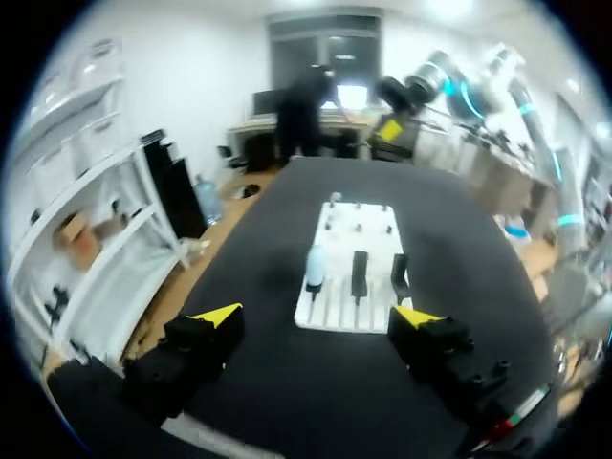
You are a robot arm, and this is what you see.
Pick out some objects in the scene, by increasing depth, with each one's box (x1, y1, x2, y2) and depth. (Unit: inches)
black handled tool: [391, 254, 411, 305]; 9.8 in
black handled tool: [351, 251, 368, 306]; 10.8 in
white plastic tray: [295, 202, 404, 334]; 15.0 in
light blue bottle: [194, 175, 223, 226]; 62.3 in
computer monitor: [320, 85, 368, 111]; 74.2 in
computer monitor: [253, 90, 282, 117]; 84.8 in
black office chair: [217, 145, 260, 200]; 86.7 in
wooden desk: [228, 116, 373, 159]; 88.7 in

